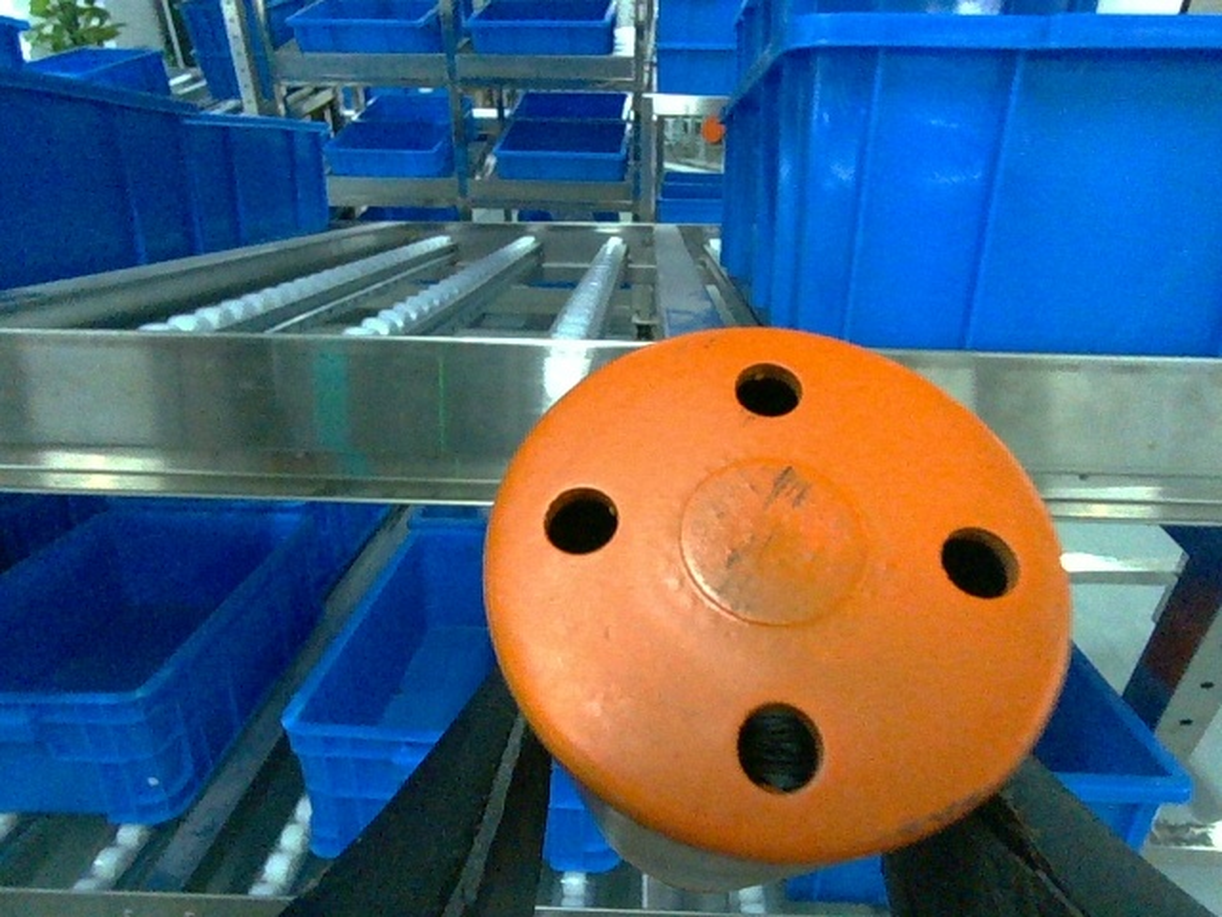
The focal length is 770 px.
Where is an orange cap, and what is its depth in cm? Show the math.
Pixel: (774, 585)
Edge pixels: (777, 331), (777, 862)
Size in pixels = 862 - 331 = 531 px
Physical size ≈ 4.6 cm
Distance from the camera = focal length · physical size / size in pixels = 770 · 4.6 / 531 = 6.7 cm
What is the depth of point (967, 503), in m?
0.07
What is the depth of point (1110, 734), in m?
0.75
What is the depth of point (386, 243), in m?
1.19
